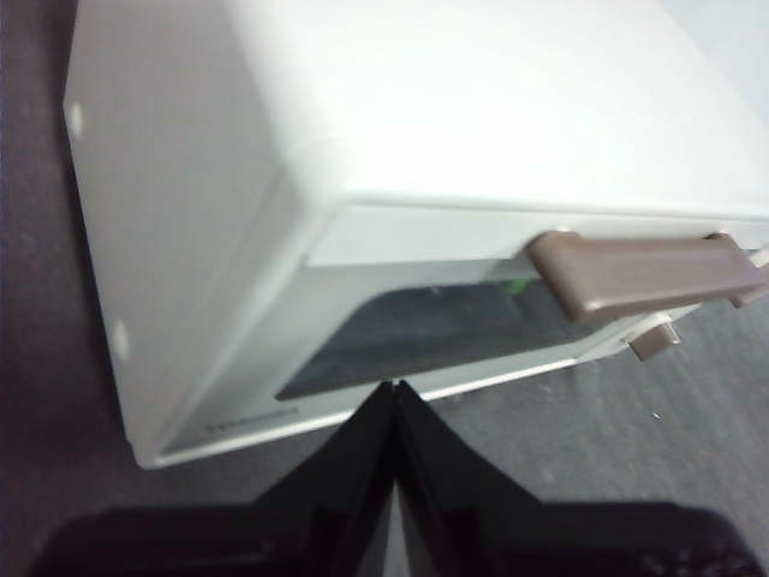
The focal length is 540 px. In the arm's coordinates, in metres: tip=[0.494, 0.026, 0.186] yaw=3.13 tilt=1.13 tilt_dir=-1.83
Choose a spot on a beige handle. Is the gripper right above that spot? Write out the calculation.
Beige handle: pixel (650, 274)
Spot straight below the gripper: (219, 565)
Offset right in the picture ≈ 0.083 m
Offset up in the picture ≈ 0.056 m
Picture right, in the arm's axes = (cos(yaw), sin(yaw)) = (cos(3.13), sin(3.13)) = (-1.000, 0.012)
Picture up, in the arm's axes = (-sin(yaw), cos(yaw)) = (-0.012, -1.000)
Move = offset right × picture right + offset up × picture up = 0.083 × (-1.000, 0.012) + 0.056 × (-0.012, -1.000) = (-0.084, -0.055) m
New position = tip + move = (0.494, 0.026) + (-0.084, -0.055) = (0.410, -0.029) m
Distance to move = √((-0.084)² + (-0.055)²) = 0.100 m
Lined up (within 0.02 m)? 0.100 ≥ 0.02, so no
